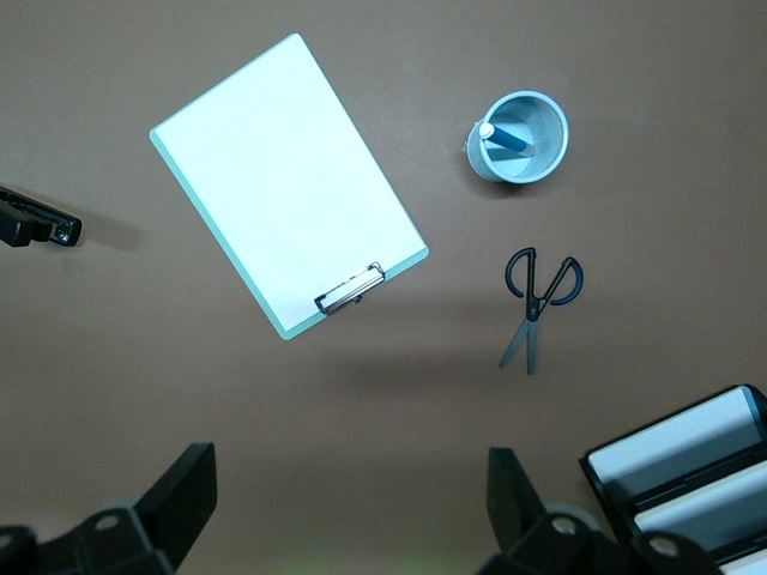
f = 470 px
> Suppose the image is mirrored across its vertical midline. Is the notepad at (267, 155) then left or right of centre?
right
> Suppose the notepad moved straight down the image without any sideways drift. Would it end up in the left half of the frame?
yes
